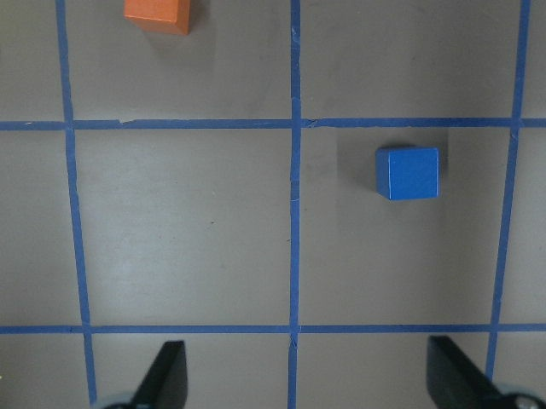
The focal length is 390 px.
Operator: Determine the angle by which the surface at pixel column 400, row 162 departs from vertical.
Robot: approximately 87°
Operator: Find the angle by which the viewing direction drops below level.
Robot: approximately 80°
